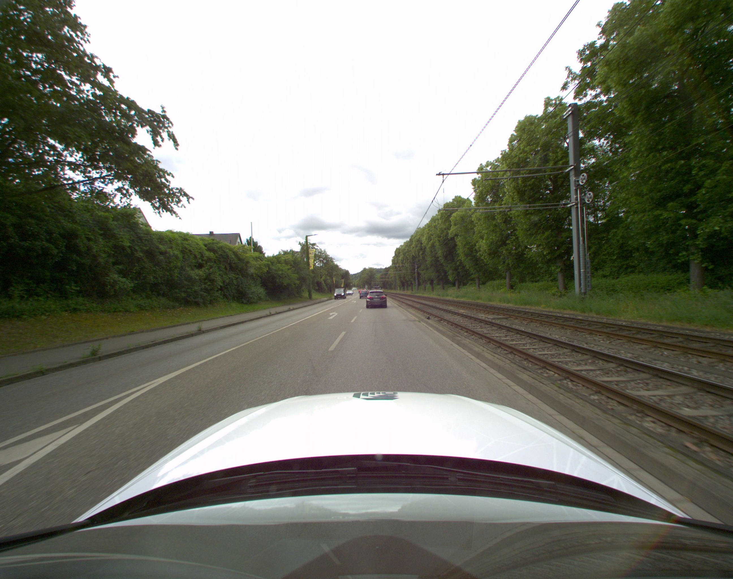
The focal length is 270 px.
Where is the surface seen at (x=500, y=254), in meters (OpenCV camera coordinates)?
(12.48, -3.18, 26.52)

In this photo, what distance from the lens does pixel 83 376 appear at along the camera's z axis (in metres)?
5.78

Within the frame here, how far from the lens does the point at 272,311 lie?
22984 millimetres

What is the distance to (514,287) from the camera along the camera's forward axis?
26030 millimetres

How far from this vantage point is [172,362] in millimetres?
6673

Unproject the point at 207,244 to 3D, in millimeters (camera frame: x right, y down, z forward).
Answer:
(-13260, -3447, 22094)

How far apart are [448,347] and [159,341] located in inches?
383

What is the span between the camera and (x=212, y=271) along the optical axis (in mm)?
19784

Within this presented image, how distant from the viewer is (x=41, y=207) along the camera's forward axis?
11097 millimetres

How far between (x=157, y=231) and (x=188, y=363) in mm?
14393

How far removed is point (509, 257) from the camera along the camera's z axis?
1055 inches

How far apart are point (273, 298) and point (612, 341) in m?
31.8

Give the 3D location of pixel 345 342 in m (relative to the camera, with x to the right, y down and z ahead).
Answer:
(-0.74, 1.57, 7.95)

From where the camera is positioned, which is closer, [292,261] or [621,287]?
[621,287]

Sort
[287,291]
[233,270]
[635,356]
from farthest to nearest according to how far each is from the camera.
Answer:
[287,291]
[233,270]
[635,356]

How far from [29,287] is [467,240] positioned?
3432 centimetres

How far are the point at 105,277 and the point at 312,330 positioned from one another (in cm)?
1202

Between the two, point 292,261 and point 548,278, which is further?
point 292,261

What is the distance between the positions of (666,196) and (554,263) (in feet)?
30.4

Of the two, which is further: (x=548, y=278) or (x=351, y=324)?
(x=548, y=278)

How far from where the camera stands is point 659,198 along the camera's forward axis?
468 inches

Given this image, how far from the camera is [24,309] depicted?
10.1 m

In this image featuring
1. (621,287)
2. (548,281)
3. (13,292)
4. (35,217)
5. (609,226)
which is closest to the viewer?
(13,292)
